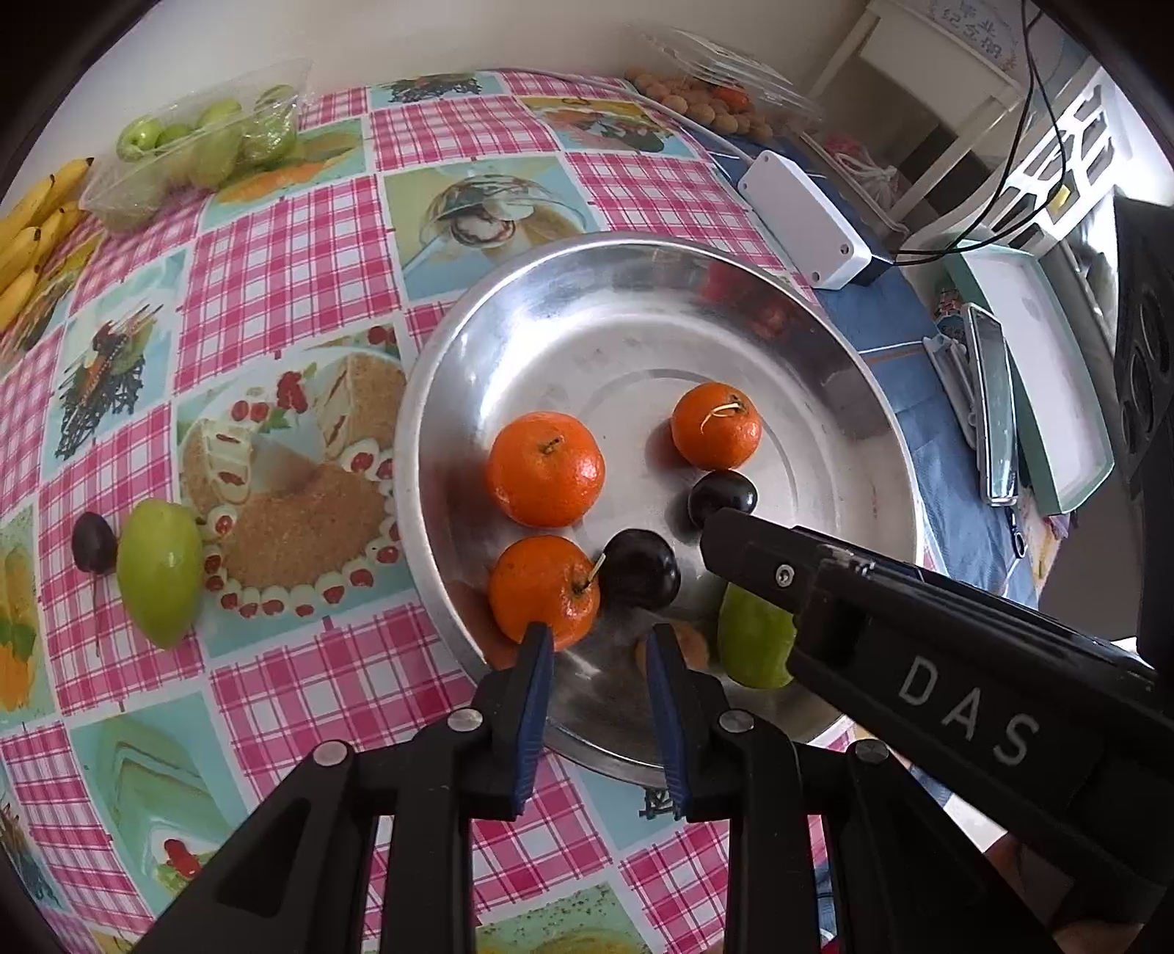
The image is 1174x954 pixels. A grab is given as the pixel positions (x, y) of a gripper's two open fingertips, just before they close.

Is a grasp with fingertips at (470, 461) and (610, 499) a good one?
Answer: Yes

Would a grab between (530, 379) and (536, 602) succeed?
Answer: No

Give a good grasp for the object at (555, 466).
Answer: [[463, 448], [615, 517]]

